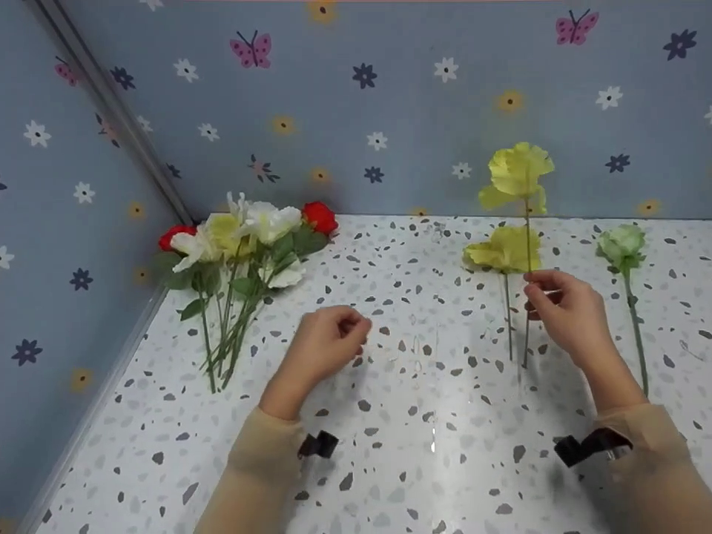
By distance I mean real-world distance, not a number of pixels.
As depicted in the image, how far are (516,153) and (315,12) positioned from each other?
1.121 feet

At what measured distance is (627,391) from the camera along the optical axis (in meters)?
0.393

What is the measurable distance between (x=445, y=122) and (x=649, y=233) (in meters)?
0.439

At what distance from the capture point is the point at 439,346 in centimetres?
61.1

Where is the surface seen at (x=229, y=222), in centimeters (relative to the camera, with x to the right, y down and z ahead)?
(-23.4, -8.2, 74.4)

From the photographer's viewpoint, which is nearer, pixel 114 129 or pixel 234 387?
pixel 234 387

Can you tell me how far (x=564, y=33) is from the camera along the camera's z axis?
1.701ft

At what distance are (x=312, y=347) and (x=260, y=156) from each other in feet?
1.446

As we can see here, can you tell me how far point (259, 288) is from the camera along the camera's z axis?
28.24 inches

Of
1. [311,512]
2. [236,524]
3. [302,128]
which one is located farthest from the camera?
[302,128]

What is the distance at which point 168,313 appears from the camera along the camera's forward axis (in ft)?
2.401

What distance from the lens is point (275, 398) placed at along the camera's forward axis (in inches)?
17.53

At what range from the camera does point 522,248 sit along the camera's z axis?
2.211ft

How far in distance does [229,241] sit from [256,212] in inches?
4.10

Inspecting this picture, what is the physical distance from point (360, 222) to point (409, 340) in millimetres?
291

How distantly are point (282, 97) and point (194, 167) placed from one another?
26.2 centimetres

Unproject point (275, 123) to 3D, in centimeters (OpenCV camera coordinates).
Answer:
(-14.0, -25.2, 70.3)

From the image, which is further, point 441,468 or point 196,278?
point 196,278

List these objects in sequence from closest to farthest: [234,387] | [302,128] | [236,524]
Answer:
[236,524] < [234,387] < [302,128]

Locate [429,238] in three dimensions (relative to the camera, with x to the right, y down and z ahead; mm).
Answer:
(144, -55, 758)

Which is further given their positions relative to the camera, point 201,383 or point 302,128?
point 302,128

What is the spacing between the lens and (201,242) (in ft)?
2.462

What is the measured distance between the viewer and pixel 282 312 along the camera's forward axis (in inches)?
27.54
